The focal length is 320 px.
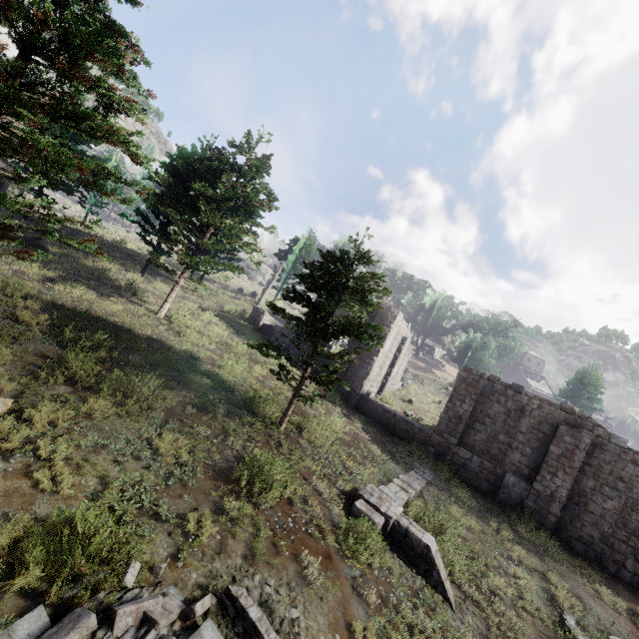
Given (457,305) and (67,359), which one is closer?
(67,359)

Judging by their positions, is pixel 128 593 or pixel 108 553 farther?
pixel 108 553

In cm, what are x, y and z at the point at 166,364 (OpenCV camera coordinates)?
(-595, 176, 1240)

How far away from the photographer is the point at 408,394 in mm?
29703

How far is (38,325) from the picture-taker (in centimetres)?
1050

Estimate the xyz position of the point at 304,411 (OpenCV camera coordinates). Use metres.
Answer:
(-0.72, 4.31, 14.91)

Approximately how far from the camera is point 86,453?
673 centimetres

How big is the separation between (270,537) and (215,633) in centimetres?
230

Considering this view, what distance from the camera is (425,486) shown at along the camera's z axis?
14492 millimetres

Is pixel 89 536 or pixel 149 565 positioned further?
pixel 149 565

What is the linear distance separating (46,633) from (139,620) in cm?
104

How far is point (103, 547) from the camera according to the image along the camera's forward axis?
498cm

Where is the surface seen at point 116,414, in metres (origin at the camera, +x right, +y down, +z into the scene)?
(-5.23, 2.45, 8.22)

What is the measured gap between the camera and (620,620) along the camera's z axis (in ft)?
36.7

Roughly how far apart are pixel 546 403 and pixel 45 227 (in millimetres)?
36400

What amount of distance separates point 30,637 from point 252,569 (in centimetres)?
330

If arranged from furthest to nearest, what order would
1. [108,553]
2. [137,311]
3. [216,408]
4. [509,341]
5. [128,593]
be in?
1. [509,341]
2. [137,311]
3. [216,408]
4. [108,553]
5. [128,593]

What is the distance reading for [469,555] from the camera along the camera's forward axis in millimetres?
10977

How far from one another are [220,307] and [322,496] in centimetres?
2027

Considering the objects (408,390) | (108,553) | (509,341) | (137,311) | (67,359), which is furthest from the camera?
(509,341)

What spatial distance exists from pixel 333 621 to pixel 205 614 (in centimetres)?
243

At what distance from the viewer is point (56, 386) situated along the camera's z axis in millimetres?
8188

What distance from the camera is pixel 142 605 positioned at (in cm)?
449
